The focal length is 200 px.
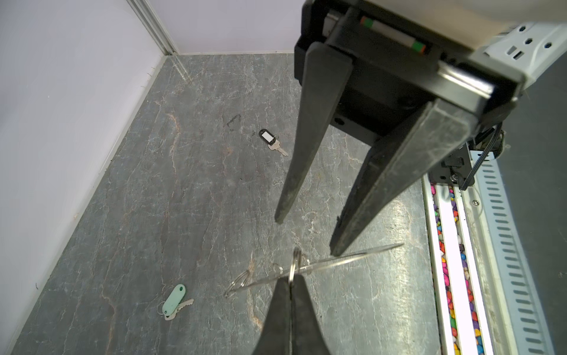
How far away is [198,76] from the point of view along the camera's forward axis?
58.7 cm

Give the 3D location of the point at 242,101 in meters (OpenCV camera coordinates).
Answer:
(-0.115, -0.182, 0.524)

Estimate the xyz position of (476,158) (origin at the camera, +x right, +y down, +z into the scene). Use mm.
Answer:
(367, -31, 384)

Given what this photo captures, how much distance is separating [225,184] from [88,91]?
0.405 m

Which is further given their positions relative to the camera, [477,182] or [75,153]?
[75,153]

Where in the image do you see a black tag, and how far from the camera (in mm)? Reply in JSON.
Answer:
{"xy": [269, 139], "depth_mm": 461}

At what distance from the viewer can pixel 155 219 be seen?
16.52 inches

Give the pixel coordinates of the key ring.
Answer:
(343, 261)

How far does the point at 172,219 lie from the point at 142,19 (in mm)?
584

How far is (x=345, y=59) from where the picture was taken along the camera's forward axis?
84 millimetres

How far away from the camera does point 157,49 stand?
2.154 feet

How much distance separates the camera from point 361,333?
11.83 inches

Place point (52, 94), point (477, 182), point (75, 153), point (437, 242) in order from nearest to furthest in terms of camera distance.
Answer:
point (437, 242) → point (477, 182) → point (52, 94) → point (75, 153)

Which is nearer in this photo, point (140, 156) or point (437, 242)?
point (437, 242)

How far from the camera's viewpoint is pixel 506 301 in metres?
0.294

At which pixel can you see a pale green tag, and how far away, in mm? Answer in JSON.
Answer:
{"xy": [173, 300], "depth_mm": 350}

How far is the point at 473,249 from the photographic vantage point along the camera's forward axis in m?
0.326

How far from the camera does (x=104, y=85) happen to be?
0.511 metres

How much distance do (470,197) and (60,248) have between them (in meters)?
0.824

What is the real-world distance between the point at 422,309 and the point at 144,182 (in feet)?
1.924
